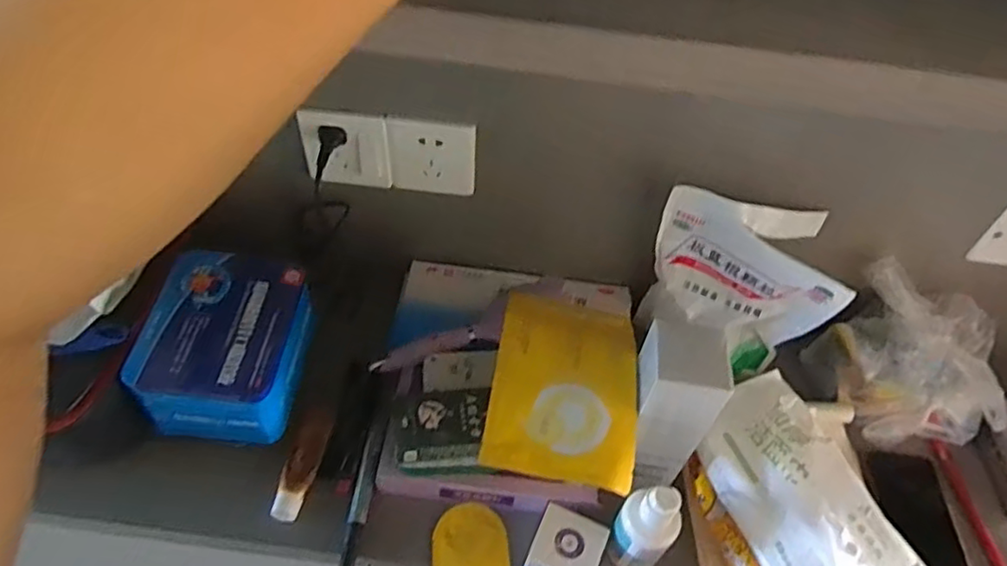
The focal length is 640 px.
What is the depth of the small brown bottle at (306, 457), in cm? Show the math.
Edge pixels: (325, 405), (280, 522)
Real size: about 12.6 cm
Apparent size = sqrt((325 - 280)^2 + (522 - 405)^2) = 125 px
Depth = focal length * real size / apparent size = 640 * 12.6 / 125 = 64.5 cm
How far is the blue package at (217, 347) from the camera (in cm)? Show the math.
Edge pixels: (130, 350), (306, 350)
Real size: about 16.5 cm
Apparent size = 306 - 130 = 176 px
Depth = focal length * real size / apparent size = 640 * 16.5 / 176 = 60.0 cm
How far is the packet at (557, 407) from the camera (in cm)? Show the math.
Edge pixels: (586, 308), (552, 480)
Real size: about 15.2 cm
Apparent size = sqrt((586 - 552)^2 + (480 - 308)^2) = 175 px
Depth = focal length * real size / apparent size = 640 * 15.2 / 175 = 55.6 cm
